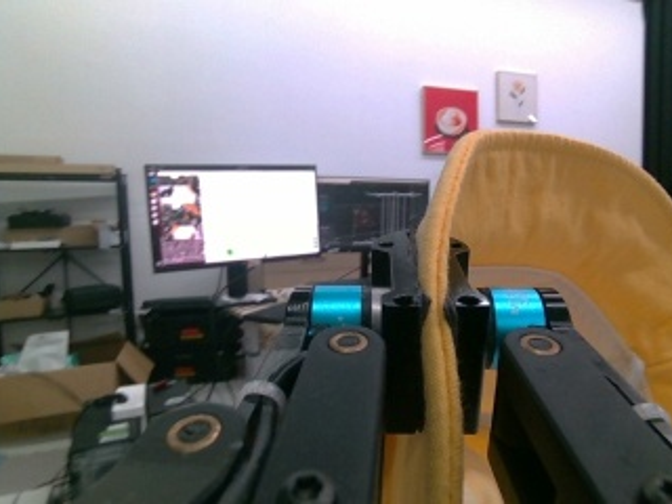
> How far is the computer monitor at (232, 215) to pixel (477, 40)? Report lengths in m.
2.83
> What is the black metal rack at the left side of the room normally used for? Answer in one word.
Storage
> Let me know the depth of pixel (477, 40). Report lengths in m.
3.54
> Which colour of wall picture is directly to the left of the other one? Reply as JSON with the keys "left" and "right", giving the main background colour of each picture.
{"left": "red", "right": "white"}
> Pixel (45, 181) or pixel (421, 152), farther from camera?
pixel (421, 152)
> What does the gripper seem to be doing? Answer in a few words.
Gripping the edge of yellow fabric
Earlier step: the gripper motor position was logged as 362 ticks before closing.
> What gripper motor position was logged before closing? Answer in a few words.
362 ticks
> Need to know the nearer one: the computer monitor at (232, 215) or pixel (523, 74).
computer monitor at (232, 215)
